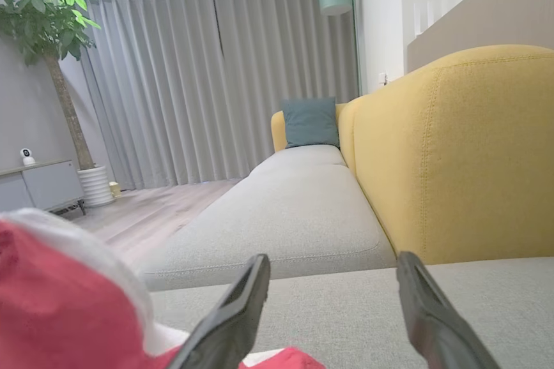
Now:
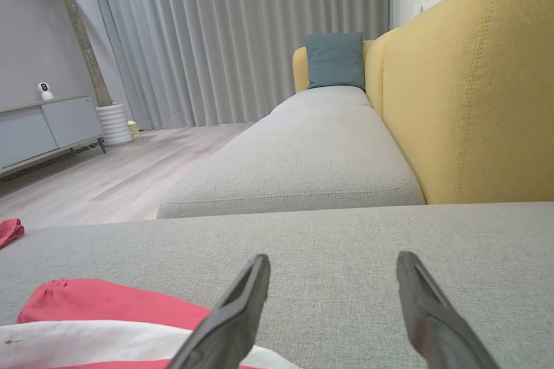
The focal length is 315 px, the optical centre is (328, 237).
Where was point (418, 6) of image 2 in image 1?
[382, 74]
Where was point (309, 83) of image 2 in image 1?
[287, 143]
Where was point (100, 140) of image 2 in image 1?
[80, 202]
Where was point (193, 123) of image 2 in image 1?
[175, 182]
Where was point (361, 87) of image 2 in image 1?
[336, 146]
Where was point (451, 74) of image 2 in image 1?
[407, 148]
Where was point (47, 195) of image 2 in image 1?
hidden
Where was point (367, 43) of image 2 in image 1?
[339, 106]
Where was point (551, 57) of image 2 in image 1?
[490, 134]
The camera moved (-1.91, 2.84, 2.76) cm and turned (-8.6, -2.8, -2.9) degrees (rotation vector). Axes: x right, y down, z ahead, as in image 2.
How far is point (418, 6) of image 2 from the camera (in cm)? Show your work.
Same point in image 1: (382, 74)
Lens distortion: small
Without the rotation = (382, 74) rotated by (8.6, 2.8, 2.9) degrees = (414, 10)
Disparity in x = 414 - 418 = -4 px, too small to triangulate
Estimated depth ≈ 198.1 cm
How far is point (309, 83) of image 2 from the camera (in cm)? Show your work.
Same point in image 1: (287, 143)
Lens distortion: small
Without the rotation = (287, 143) rotated by (8.6, 2.8, 2.9) degrees = (307, 88)
Disparity in y = 88 - 83 = 5 px, too small to triangulate
Estimated depth ≈ 261.8 cm
